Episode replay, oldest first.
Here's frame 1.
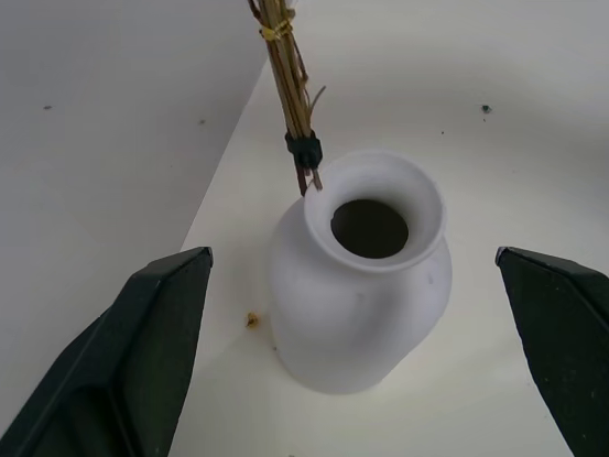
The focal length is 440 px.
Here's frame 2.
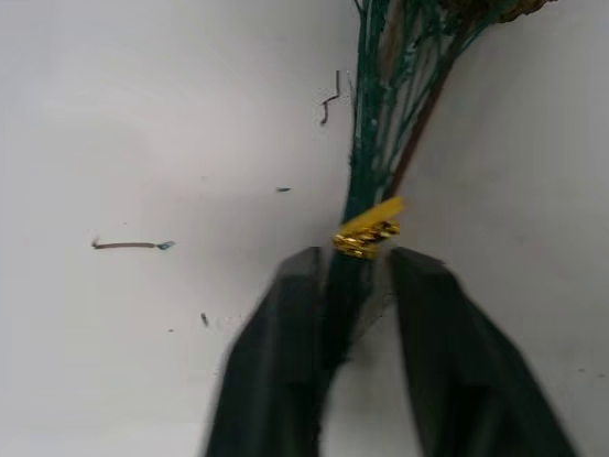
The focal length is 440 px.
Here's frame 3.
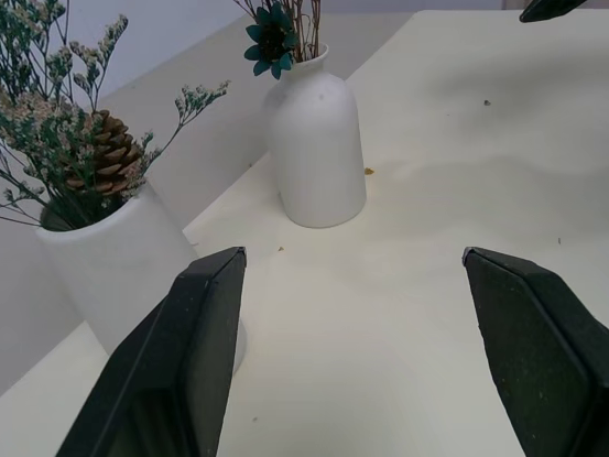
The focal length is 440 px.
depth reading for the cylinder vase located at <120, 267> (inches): 8.0
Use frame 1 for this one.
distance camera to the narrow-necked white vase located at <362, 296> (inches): 5.8
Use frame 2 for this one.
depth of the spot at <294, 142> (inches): 4.5
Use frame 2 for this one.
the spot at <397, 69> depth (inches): 3.7
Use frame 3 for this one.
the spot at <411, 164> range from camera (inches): 16.2
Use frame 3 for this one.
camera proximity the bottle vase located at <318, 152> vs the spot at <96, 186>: spot at <96, 186>
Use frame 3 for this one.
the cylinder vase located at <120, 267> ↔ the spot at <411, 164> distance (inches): 11.5
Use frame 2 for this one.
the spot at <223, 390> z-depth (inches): 2.6
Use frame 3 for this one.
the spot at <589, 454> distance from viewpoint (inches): 2.5
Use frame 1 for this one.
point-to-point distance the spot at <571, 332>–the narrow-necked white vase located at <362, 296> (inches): 3.0
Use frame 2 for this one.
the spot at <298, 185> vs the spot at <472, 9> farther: spot at <298, 185>
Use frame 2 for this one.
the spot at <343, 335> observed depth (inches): 3.8
